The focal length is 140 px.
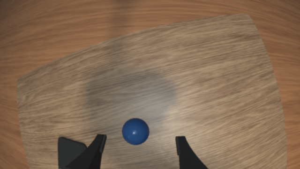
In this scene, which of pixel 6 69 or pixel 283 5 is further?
pixel 6 69

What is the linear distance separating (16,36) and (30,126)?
30.7cm

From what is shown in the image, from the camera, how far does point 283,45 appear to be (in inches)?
9.31

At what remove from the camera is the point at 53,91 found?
0.263 meters

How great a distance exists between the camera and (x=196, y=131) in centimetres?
22.8

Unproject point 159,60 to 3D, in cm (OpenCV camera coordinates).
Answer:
(1.7, -4.3, 25.3)

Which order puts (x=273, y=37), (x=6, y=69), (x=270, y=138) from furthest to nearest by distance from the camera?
(x=6, y=69) > (x=273, y=37) > (x=270, y=138)

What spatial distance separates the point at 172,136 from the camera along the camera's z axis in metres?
0.230

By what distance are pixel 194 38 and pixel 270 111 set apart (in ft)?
0.715

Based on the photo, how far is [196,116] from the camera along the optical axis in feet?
0.762

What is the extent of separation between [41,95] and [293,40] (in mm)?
645

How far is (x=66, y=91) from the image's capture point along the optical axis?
0.853 feet

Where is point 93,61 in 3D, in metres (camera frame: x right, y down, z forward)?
(-0.110, -0.046, 0.265)

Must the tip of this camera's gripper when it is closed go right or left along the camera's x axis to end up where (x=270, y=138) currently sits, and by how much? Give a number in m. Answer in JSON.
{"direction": "right", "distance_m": 0.255}

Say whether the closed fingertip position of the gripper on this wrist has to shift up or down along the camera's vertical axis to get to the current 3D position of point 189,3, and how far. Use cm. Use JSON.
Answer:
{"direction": "up", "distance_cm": 22.5}

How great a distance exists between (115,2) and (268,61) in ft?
1.194

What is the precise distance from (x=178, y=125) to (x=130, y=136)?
8.5 cm

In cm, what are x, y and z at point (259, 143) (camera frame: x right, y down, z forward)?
(21.5, 11.6, 21.0)

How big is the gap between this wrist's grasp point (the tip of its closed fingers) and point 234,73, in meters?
0.211

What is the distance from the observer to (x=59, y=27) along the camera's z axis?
0.292 meters

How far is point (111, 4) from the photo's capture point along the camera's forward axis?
0.938 ft

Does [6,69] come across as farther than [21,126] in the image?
Yes

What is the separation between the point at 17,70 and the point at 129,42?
343 millimetres

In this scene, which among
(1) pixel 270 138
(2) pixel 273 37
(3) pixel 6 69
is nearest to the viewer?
(1) pixel 270 138

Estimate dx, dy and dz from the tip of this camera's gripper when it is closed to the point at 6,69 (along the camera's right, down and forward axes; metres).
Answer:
(-0.449, -0.099, 0.164)

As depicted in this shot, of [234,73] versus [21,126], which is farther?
[21,126]

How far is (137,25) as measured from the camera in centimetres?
27.0
